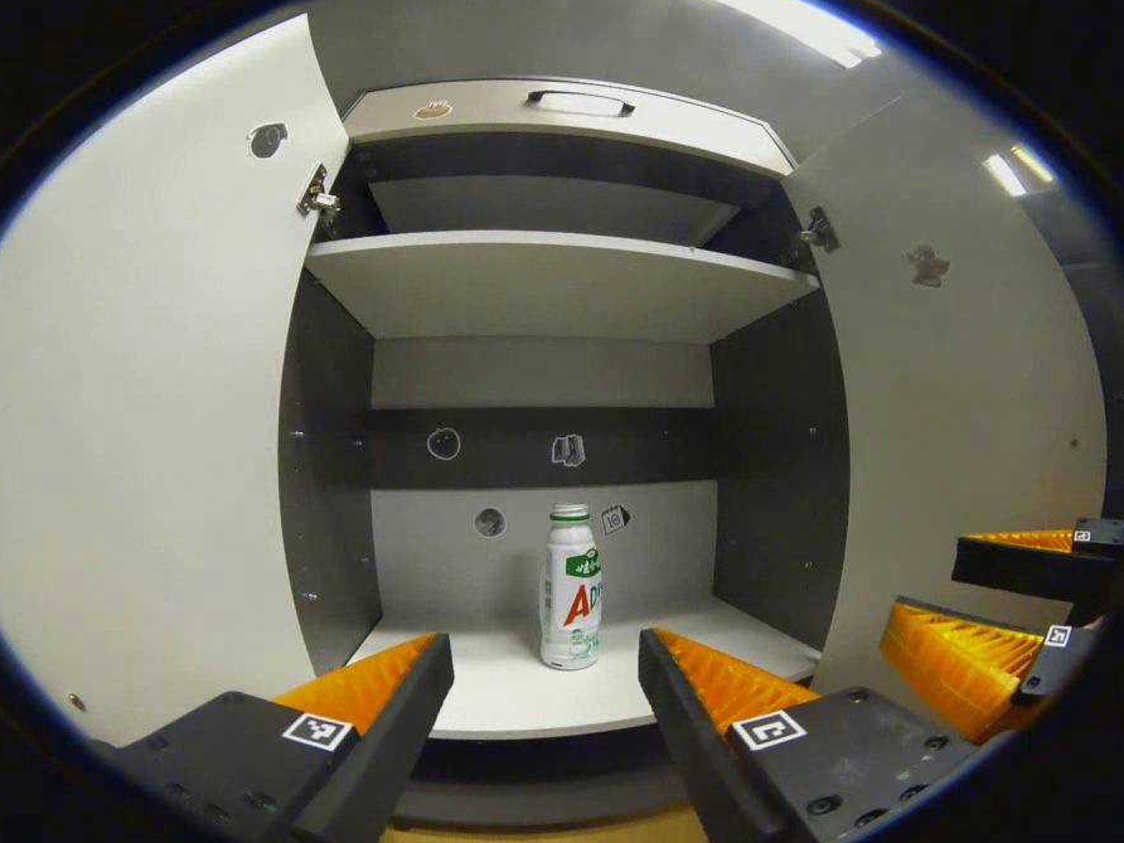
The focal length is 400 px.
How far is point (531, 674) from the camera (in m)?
0.370
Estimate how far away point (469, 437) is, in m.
0.537
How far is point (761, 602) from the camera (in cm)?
43.7
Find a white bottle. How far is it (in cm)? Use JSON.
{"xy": [572, 594], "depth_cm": 37.7}
